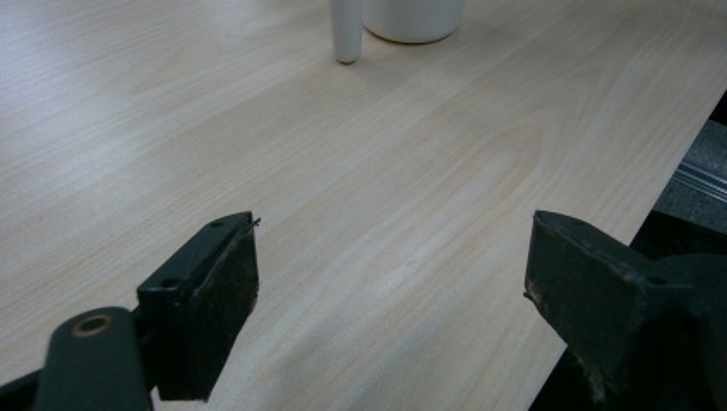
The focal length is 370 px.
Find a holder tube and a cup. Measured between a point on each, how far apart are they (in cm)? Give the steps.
Holder tube: at (343, 33), depth ≈ 21.2 cm
Cup: at (414, 21), depth ≈ 22.8 cm
Offset in the image plane ≈ 4.5 cm
Depth offset = 22.8 - 21.2 = 1.6 cm
Distance = sqrt(offset in the image plane^2 + depth offset^2) = sqrt(4.5^2 + 1.6^2) = 4.8 cm
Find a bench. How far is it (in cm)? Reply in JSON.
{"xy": [360, 172], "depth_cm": 17.4}
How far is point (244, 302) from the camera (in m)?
0.09
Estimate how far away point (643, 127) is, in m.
0.20
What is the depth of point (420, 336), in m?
0.13
